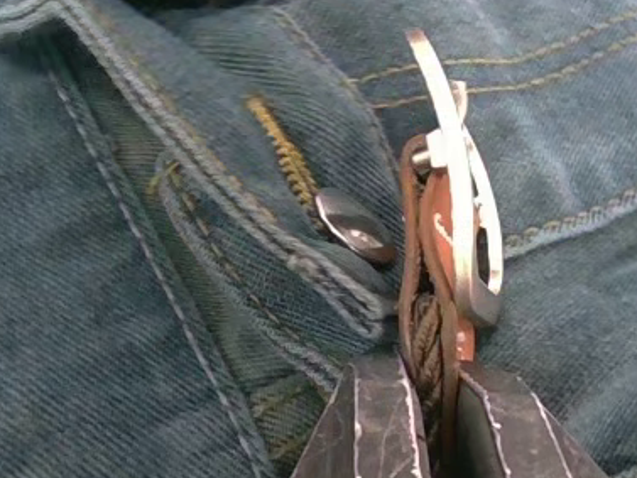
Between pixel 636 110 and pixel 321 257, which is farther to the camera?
pixel 636 110

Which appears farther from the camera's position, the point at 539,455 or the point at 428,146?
the point at 428,146

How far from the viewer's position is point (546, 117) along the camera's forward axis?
14.1cm

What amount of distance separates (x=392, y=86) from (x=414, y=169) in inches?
1.50

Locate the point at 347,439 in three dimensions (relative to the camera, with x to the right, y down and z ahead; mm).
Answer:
(3, 21, 69)

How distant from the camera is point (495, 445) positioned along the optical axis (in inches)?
2.75

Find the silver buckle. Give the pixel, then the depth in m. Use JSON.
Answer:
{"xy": [465, 215], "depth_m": 0.093}

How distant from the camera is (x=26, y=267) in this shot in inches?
4.73

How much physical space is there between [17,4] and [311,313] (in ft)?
0.260

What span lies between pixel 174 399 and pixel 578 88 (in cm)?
10.7

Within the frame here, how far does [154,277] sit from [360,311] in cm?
4.0

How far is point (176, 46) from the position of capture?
12.6cm

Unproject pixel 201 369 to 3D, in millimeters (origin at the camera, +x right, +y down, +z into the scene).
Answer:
(-19, 22, 111)

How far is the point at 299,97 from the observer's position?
0.414ft

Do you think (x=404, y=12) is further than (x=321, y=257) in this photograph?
Yes

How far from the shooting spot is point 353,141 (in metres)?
0.123

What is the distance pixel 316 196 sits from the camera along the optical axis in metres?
0.115

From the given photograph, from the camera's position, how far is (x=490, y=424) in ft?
0.240
